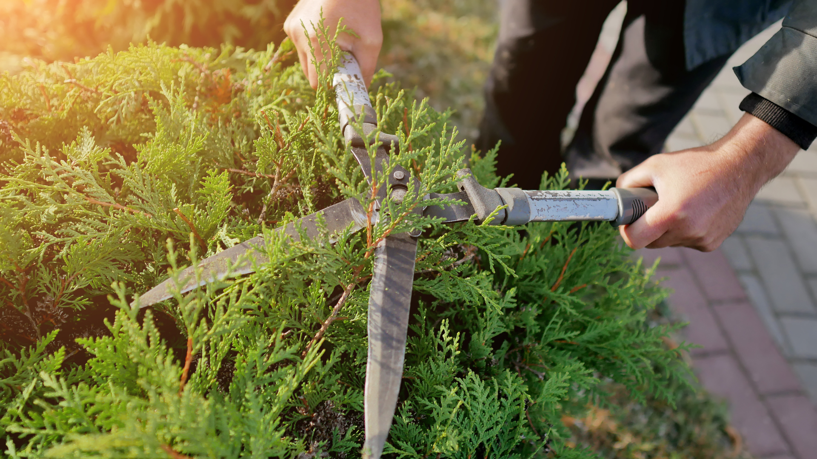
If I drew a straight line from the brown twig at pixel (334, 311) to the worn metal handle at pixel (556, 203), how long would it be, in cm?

23.7 cm

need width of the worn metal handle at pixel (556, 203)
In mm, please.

29 mm

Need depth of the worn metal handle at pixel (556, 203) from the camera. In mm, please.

507 mm

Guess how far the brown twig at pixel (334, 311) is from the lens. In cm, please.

45.3 cm

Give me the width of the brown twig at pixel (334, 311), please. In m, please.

0.006 m

